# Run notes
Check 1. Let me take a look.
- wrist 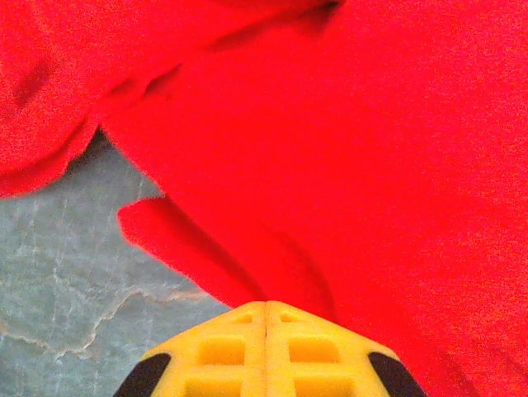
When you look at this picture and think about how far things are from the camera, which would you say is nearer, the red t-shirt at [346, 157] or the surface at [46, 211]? The red t-shirt at [346, 157]
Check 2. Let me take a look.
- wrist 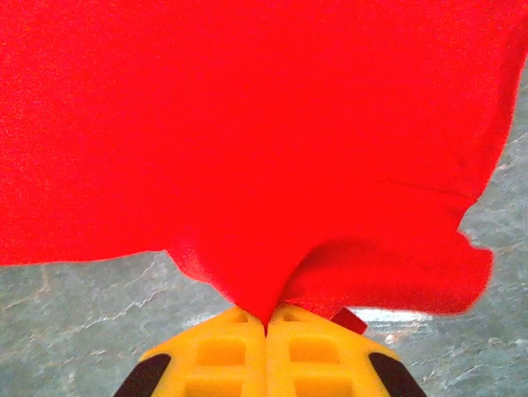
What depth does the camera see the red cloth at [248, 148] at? About 216 mm
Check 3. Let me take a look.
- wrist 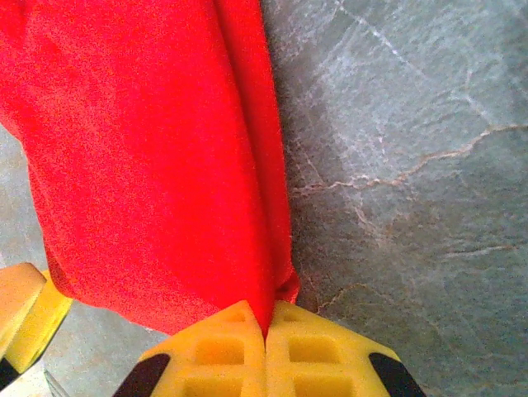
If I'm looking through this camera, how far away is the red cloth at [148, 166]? About 109 mm
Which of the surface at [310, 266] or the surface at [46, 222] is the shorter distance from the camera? The surface at [310, 266]
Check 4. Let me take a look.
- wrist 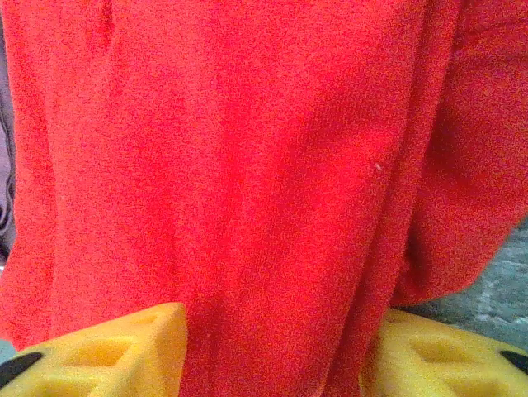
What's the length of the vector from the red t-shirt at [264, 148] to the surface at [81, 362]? About 64 mm
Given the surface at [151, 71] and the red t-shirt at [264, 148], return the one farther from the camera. The surface at [151, 71]
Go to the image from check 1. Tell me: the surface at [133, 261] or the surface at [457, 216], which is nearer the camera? The surface at [457, 216]
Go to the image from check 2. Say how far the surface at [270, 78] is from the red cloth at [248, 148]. About 47 mm
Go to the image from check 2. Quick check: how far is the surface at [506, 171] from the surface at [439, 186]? About 38 mm
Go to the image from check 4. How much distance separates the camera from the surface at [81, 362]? About 67 mm
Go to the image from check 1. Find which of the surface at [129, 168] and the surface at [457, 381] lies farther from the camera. The surface at [129, 168]
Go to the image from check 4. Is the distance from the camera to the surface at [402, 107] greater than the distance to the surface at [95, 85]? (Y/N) N
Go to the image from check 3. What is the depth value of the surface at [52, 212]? About 159 mm
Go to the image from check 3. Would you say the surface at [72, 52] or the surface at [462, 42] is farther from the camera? The surface at [72, 52]
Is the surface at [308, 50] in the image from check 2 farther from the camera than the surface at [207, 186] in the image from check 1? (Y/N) Y
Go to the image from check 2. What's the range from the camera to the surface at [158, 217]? About 229 mm
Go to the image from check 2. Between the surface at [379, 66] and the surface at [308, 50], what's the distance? About 43 mm
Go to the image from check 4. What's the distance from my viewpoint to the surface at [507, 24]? About 67 mm
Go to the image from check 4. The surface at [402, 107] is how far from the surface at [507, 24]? About 27 mm
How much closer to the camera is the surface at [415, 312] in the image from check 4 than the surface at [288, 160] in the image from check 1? 67 mm
